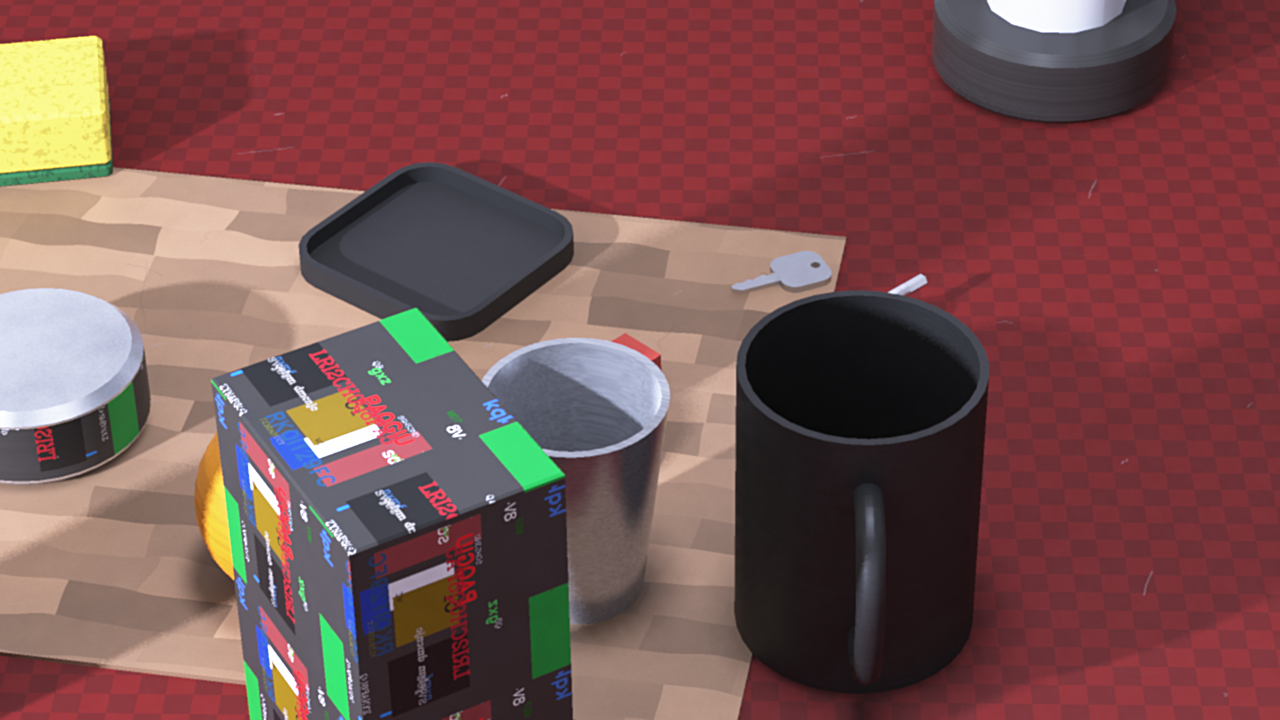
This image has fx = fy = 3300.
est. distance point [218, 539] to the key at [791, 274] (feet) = 1.0
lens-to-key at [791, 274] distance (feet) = 4.4
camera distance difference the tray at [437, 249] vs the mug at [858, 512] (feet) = 0.9
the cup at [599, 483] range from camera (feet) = 3.7
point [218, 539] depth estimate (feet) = 3.8
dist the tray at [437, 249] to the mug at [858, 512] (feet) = 1.1
